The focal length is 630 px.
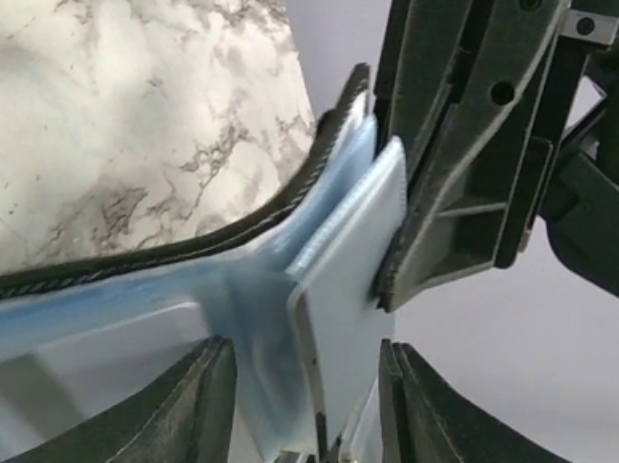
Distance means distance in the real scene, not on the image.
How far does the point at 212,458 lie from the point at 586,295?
0.58 metres

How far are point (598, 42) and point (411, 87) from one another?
0.229 ft

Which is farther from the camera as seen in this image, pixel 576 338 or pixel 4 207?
pixel 576 338

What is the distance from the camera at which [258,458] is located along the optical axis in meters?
0.19

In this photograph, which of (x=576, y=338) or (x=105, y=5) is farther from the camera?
(x=576, y=338)

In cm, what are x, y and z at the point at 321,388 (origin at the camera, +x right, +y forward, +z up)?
(0.3, 16.6, -4.2)

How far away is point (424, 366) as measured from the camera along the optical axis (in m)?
0.12

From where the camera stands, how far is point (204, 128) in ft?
1.33

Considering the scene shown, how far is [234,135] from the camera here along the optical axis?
1.458ft

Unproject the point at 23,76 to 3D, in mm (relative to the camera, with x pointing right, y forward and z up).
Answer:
(-119, 271, 64)

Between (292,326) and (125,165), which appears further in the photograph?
(125,165)

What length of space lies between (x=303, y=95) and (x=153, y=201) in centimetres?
28.0

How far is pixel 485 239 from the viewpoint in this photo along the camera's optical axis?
23.0 centimetres

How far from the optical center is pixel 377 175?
154 millimetres

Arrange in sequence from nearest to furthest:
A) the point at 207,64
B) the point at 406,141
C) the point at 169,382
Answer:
1. the point at 169,382
2. the point at 406,141
3. the point at 207,64

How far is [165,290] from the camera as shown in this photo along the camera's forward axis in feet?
0.45

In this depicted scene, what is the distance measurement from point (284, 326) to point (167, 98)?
0.26 m

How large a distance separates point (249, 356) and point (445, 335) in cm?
57.0

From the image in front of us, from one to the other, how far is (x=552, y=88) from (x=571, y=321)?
1.543 ft

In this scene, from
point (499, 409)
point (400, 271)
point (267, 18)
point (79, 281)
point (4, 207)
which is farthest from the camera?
point (499, 409)

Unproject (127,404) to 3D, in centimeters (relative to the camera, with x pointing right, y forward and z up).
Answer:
(-3.0, 10.3, -2.9)

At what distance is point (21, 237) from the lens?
255mm

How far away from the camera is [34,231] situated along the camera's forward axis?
26.2 cm
